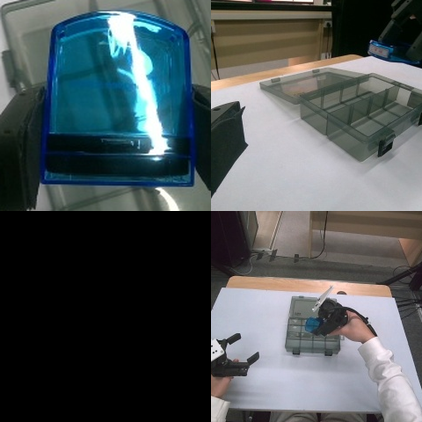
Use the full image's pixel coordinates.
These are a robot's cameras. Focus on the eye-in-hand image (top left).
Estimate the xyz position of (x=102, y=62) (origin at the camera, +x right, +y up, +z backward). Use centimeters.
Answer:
(-0.1, 1.3, -8.8)

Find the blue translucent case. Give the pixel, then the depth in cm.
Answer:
[118, 97], 8.8 cm

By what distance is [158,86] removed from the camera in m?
0.088

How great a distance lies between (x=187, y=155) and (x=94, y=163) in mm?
30

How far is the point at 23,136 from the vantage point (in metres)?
0.073

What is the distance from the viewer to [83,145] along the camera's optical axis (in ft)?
0.289

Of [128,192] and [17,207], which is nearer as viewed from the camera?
[17,207]

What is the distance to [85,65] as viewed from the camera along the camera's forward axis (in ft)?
0.289

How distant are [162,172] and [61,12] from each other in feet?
0.587

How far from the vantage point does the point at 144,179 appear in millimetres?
87

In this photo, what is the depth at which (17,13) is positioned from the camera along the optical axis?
0.194 m

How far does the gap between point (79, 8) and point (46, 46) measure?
0.040 meters

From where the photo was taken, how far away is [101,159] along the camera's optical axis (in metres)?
0.088

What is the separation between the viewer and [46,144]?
3.48 inches

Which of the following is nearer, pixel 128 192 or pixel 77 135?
pixel 77 135

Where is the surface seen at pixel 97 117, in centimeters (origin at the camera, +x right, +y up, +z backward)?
(-0.3, -0.4, -8.9)

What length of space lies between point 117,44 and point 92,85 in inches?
0.59
